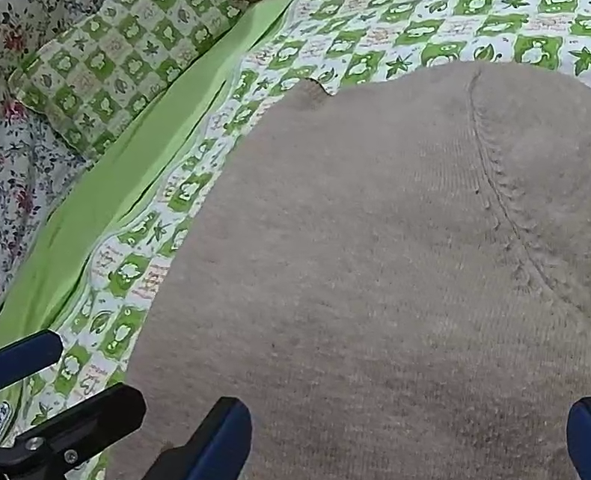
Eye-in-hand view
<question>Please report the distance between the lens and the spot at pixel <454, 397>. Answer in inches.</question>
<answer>5.5</answer>
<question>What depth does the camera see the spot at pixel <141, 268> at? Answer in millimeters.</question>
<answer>386</answer>
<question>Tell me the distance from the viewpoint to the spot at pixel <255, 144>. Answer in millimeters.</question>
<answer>285</answer>
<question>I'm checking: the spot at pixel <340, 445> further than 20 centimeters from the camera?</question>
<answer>nope</answer>
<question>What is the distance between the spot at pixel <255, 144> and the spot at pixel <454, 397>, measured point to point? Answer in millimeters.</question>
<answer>199</answer>
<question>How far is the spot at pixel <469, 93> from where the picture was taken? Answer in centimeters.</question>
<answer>22.5</answer>
